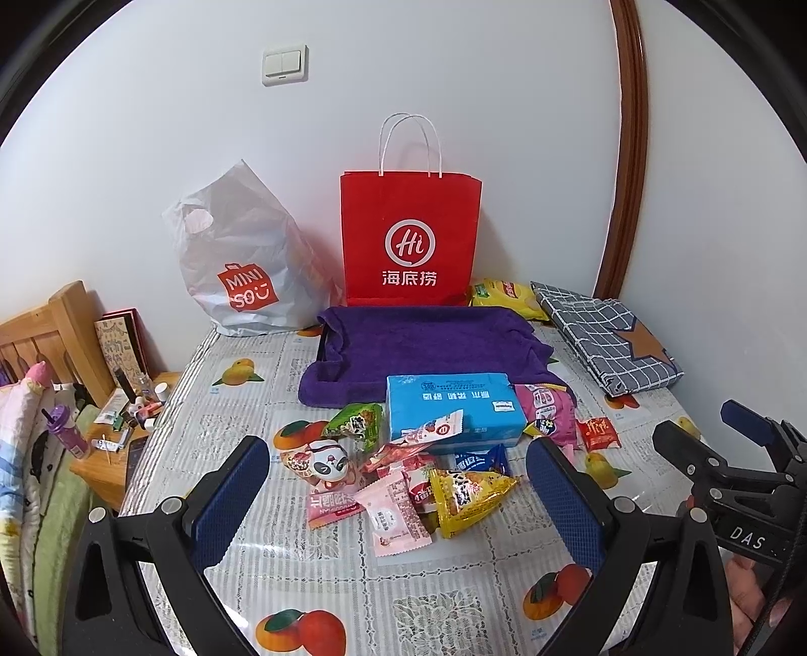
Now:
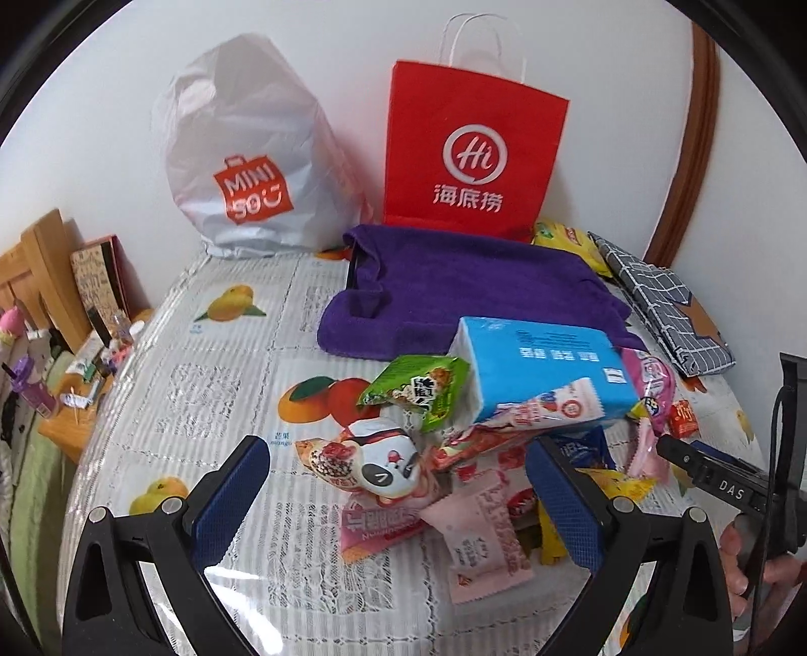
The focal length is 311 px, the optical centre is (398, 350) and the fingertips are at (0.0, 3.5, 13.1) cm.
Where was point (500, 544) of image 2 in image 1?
[402, 516]
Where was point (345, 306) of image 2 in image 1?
[315, 373]
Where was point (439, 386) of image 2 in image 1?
[367, 421]
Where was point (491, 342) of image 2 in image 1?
[402, 391]
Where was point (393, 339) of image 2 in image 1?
[345, 394]
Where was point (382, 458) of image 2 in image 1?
[324, 459]
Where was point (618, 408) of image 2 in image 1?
[507, 430]
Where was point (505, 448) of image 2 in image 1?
[407, 457]
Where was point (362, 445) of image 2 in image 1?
[314, 452]
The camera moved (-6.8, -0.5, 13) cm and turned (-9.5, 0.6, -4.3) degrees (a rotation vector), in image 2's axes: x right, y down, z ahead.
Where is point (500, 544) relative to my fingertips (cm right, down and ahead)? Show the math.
Match in image 1: (402, 516)
Lens distortion: too large to triangulate
Depth ≈ 14.9 cm
Right of the camera ≈ 6.0 cm
Down from the camera ≈ 11.3 cm
From the fingertips = (right, down, depth) - fingertips = (6.0, 11.3, 14.9) - (0.0, 3.5, 13.1) = (6.0, 7.8, 1.8) cm
Would closing now pinch that exact spot? no
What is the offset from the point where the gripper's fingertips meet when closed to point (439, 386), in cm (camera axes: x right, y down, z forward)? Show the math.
Match in image 1: (367, 421)
Lens distortion: small
Corrected for the turn = (367, 421) rotated by (9.5, -0.6, 4.3) degrees = (361, 366)
Parallax in x = 361 - 439 = -78 px
Pixels from centre = 361 - 398 = -37 px
Depth = (focal length * move right - pixels from centre * move ahead) / parallax = (311 * (-6.8) - (-37) * 13) / (-78) = (-2114.8 - (-481)) / (-78) = -1633.8 / (-78) = 20.9 cm
Right of the camera = (x - centre x) * depth / focal length = (439 - 398) * 20.9 / 311 = 2.8 cm
Down from the camera = (y - centre y) * depth / focal length = (386 - 350) * 20.9 / 311 = 2.4 cm
From the fingertips = (right, down, depth) - fingertips = (2.8, 2.4, 20.9) - (0.0, 3.5, 13.1) = (2.8, -1.1, 7.8) cm
Would closing now pinch that exact spot? no
